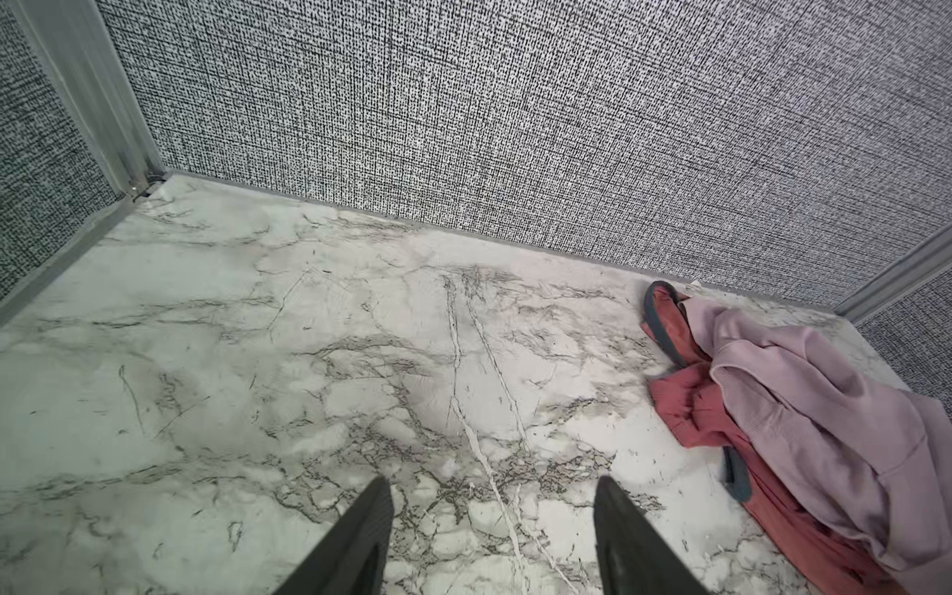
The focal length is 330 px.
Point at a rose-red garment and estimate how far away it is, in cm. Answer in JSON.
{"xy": [831, 559], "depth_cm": 30.7}
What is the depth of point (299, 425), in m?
0.264
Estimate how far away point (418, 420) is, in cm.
29.3
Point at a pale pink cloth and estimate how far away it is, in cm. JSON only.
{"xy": [851, 439], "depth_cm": 31.8}
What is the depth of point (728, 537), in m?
0.307
